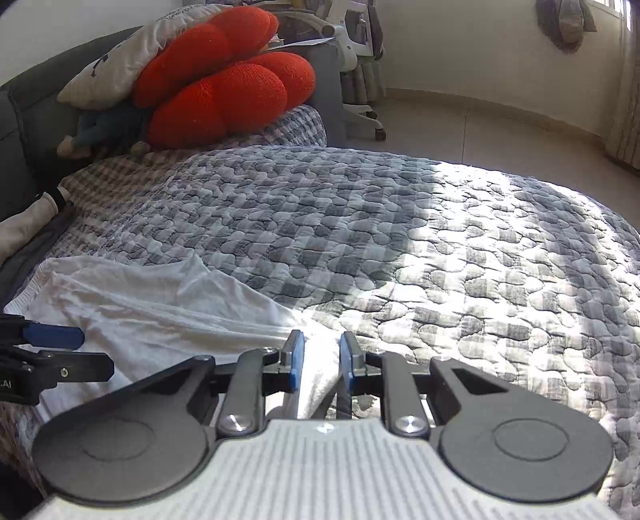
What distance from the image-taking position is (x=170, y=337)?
0.174m

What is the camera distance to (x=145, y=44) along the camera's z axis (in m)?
0.391

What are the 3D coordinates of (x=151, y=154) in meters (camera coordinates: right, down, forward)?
(-0.330, -0.214, 0.477)

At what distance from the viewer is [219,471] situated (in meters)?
0.041

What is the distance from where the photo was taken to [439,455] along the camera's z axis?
1.79 inches

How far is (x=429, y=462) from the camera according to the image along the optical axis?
43 millimetres

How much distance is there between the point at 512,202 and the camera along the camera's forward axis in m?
0.249

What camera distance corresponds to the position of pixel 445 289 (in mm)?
187

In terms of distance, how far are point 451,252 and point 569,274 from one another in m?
0.108

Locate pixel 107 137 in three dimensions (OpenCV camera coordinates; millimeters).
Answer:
(-513, -304, 522)

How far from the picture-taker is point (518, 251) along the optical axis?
0.202m

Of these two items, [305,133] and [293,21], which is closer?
[305,133]

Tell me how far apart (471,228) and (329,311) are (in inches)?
5.59

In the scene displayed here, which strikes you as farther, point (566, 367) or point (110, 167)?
point (110, 167)

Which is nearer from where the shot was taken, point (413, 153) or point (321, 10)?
point (321, 10)

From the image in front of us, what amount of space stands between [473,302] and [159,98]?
62.2cm

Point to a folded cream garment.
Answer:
(24, 228)

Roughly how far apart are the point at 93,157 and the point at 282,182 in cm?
62.4
